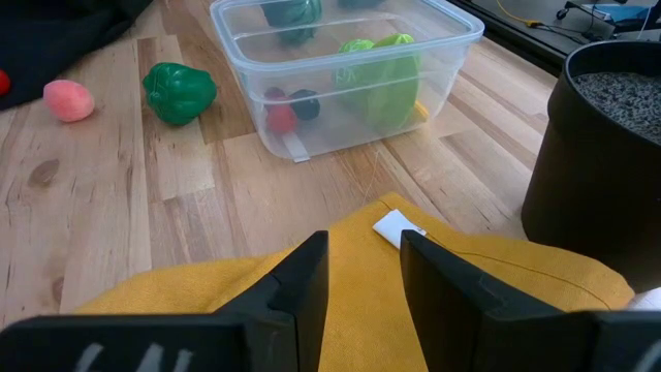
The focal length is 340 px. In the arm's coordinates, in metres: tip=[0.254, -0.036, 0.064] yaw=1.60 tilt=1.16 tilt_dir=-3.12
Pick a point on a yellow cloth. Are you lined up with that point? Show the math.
Yellow cloth: pixel (370, 339)
Where the gripper would land if lowered straight down: (355, 338)
Gap right in the image ~ 0.007 m
Gap up in the image ~ 0.000 m
Image right, in the arm's axes = (cos(yaw), sin(yaw)) = (cos(1.60), sin(1.60)) = (-0.029, 1.000)
Image up, in the arm's axes = (-sin(yaw), cos(yaw)) = (-1.000, -0.029)
Move = gap right * image right + gap up * image up = 0.007 * (-0.029, 1.000) + 0.000 * (-1.000, -0.029) = (0.000, 0.007) m
Target = tip + move = (0.254, -0.036) + (0.000, 0.007) = (0.254, -0.029) m
Length of the move = sqrt(0.000**2 + 0.007**2) = 0.007 m
Lined up (within 0.02 m)? 0.007 < 0.02, so yes
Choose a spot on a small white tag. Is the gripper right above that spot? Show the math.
Small white tag: pixel (394, 223)
Where the gripper would land if lowered straight down: (355, 338)
Gap right in the image ~ 0.024 m
Gap up in the image ~ 0.060 m
Image right, in the arm's axes = (cos(yaw), sin(yaw)) = (cos(1.60), sin(1.60)) = (-0.029, 1.000)
Image up, in the arm's axes = (-sin(yaw), cos(yaw)) = (-1.000, -0.029)
Move = gap right * image right + gap up * image up = 0.024 * (-0.029, 1.000) + 0.060 * (-1.000, -0.029) = (-0.061, 0.022) m
Target = tip + move = (0.254, -0.036) + (-0.061, 0.022) = (0.193, -0.014) m
Length of the move = sqrt((-0.061)**2 + 0.022**2) = 0.065 m
Lined up (within 0.02 m)? 0.065 >= 0.02, so no
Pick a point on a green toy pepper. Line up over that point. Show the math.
Green toy pepper: pixel (180, 87)
Where the gripper would land if lowered straight down: (355, 338)
Gap right in the image ~ -0.127 m
Gap up in the image ~ 0.171 m
Image right, in the arm's axes = (cos(yaw), sin(yaw)) = (cos(1.60), sin(1.60)) = (-0.029, 1.000)
Image up, in the arm's axes = (-sin(yaw), cos(yaw)) = (-1.000, -0.029)
Move = gap right * image right + gap up * image up = -0.127 * (-0.029, 1.000) + 0.171 * (-1.000, -0.029) = (-0.167, -0.132) m
Target = tip + move = (0.254, -0.036) + (-0.167, -0.132) = (0.087, -0.168) m
Length of the move = sqrt((-0.167)**2 + (-0.132)**2) = 0.213 m
Lined up before the move (within 0.02 m)? 0.213 >= 0.02, so no
